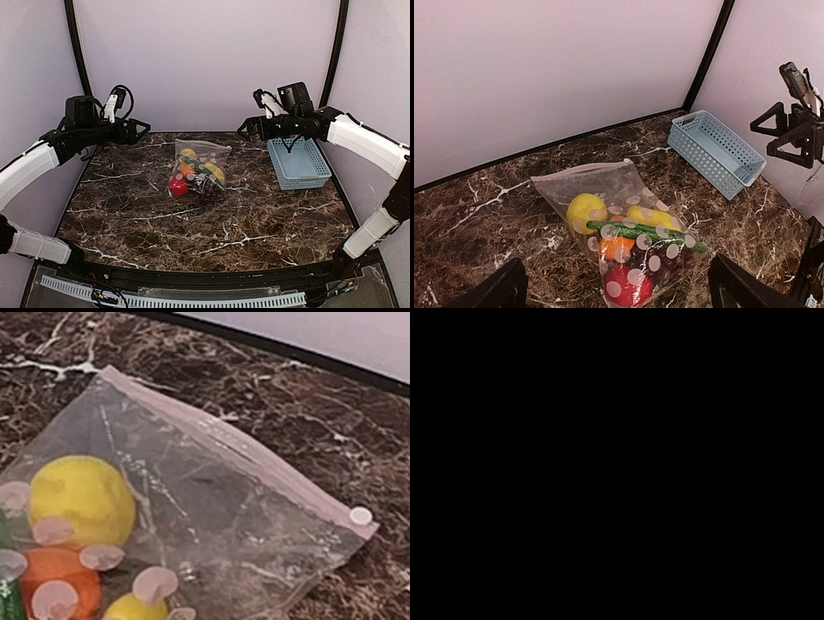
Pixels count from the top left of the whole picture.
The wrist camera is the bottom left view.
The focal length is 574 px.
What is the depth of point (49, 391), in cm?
54.2
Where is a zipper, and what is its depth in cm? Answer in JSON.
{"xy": [235, 445], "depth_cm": 46.0}
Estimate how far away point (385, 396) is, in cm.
45.9
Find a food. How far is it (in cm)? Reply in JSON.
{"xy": [84, 498], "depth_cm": 37.9}
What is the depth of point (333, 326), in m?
0.485
